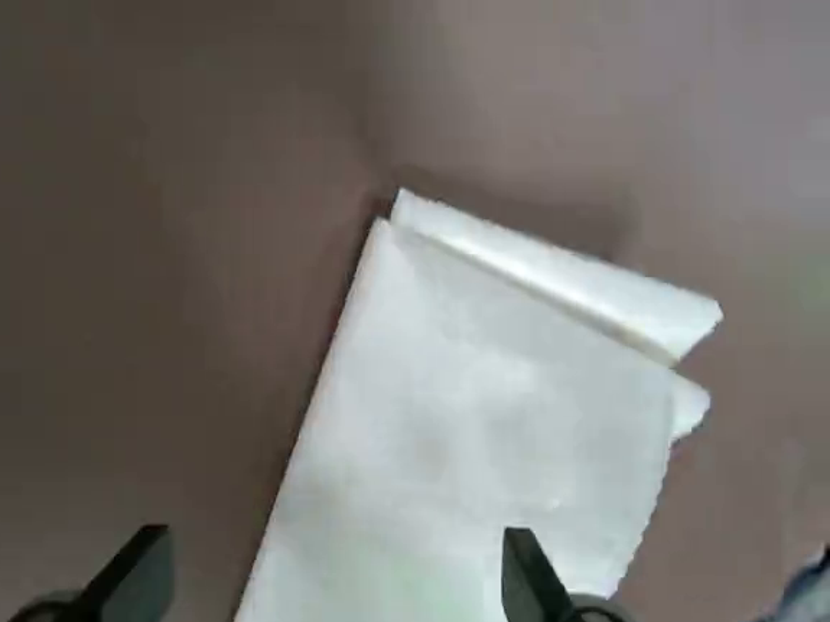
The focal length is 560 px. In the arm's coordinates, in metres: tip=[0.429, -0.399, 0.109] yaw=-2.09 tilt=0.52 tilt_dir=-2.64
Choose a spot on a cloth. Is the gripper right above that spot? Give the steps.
Cloth: at (498, 388)
Where the gripper would land: (246, 385)
Gap right in the picture ≈ 0.102 m
Gap up in the picture ≈ -0.004 m
Picture right, in the arm's axes = (cos(yaw), sin(yaw)) = (cos(-2.09), sin(-2.09)) = (-0.496, -0.868)
Picture up, in the arm's axes = (-sin(yaw), cos(yaw)) = (0.868, -0.496)
Move = gap right * picture right + gap up * picture up = 0.102 * (-0.496, -0.868) + (-0.004) * (0.868, -0.496) = (-0.054, -0.087) m
Goal = tip + move = (0.429, -0.399) + (-0.054, -0.087) = (0.375, -0.486) m
Length of the move = sqrt((-0.054)^2 + (-0.087)^2) = 0.102 m
Lined up (within 0.02 m)? 0.102 >= 0.02, so no
